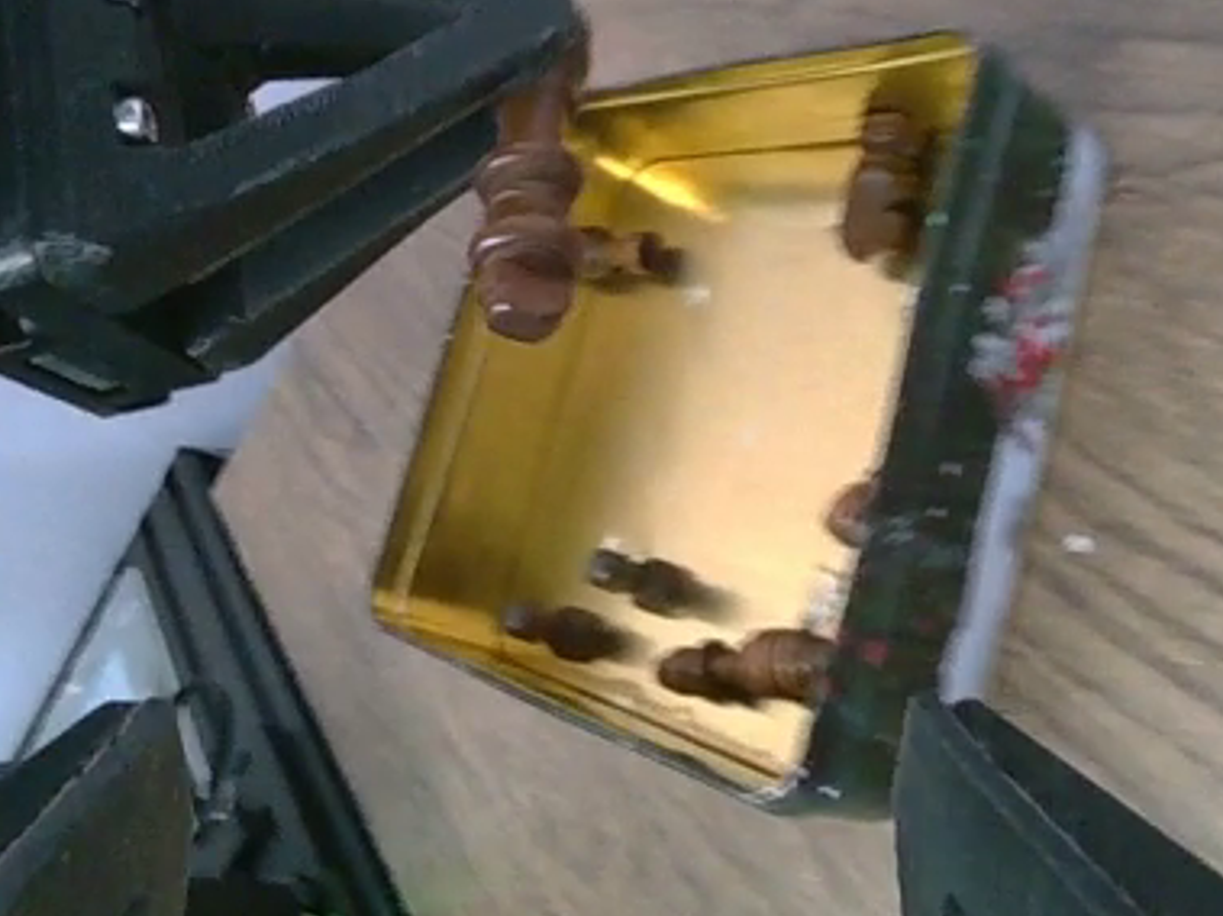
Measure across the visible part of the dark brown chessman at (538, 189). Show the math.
Real size ≈ 1.4 cm
Edges: (474, 187), (574, 191)
Size in the image = sqrt((574 - 474)^2 + (191 - 187)^2) = 100 px
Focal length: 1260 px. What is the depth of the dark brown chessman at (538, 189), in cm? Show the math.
Distance from the camera = focal length * real size / size in the image = 1260 * 1.4 / 100 = 17.6 cm
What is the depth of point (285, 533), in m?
0.545
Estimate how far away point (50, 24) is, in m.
0.165
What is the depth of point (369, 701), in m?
0.454
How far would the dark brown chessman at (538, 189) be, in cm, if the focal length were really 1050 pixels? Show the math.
Distance from the camera = focal length * real size / size in the image = 1050 * 1.4 / 100 = 14.7 cm
